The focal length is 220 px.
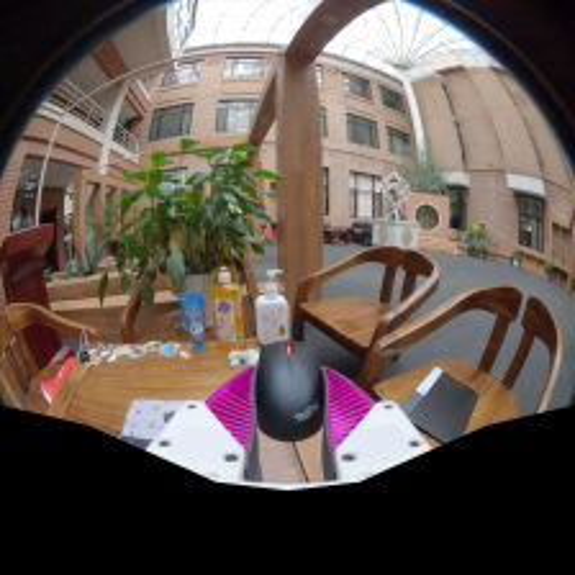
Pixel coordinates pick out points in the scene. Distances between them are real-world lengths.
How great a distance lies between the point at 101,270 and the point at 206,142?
532.2 centimetres

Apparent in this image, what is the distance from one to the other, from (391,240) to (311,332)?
14.653 feet

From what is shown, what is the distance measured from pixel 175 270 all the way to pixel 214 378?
18.31 inches

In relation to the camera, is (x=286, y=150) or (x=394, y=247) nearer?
(x=394, y=247)

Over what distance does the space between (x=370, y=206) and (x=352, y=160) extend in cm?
195.2

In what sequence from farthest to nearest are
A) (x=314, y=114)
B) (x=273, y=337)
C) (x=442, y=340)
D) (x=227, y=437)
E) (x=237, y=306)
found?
(x=442, y=340), (x=314, y=114), (x=273, y=337), (x=237, y=306), (x=227, y=437)

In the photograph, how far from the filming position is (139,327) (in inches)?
53.34

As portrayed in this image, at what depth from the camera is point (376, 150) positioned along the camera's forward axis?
7.11 meters

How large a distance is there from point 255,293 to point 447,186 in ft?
28.16

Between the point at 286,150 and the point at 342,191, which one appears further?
the point at 342,191

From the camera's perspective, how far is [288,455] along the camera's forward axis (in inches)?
10.89

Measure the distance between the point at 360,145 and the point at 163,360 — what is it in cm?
905.8

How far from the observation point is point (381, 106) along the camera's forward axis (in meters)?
6.33

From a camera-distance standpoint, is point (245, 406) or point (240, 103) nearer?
point (245, 406)

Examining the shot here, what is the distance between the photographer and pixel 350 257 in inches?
55.93

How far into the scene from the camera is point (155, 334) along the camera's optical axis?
1.06 m

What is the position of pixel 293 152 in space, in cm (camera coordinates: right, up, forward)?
(4.5, 99.6, 145.7)

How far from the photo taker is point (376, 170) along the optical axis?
24.333ft

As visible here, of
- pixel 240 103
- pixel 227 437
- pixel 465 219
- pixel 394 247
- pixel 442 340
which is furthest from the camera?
pixel 465 219

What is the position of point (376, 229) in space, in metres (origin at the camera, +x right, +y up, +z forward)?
(2.360, 1.530, 5.562)

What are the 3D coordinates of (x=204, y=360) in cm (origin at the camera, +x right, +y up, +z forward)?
(-21.2, -18.7, 52.0)

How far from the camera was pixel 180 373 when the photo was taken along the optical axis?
1.515ft

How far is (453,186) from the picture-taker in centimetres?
580.8
